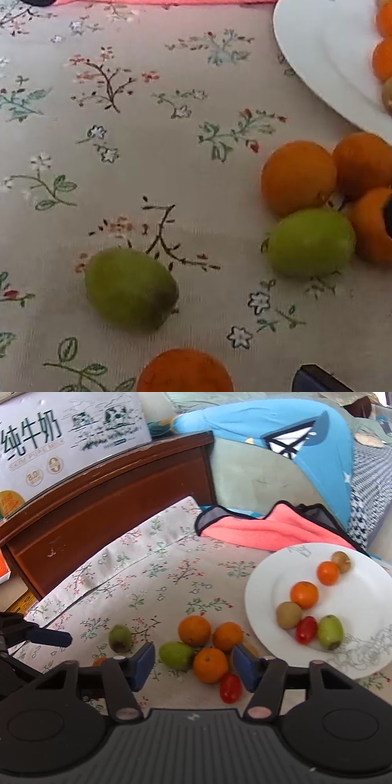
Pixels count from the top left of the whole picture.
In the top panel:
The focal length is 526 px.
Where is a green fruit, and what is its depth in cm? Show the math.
Pixel: (132, 288)
Edges: (84, 270), (173, 308)
Apparent size = √((173 - 84)² + (308 - 270)²) = 97 px
Physical size ≈ 3.5 cm
Distance from the camera = focal length · physical size / apparent size = 526 · 3.5 / 97 = 19.0 cm
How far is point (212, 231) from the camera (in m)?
0.221
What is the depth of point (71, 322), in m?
0.197
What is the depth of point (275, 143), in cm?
25.2
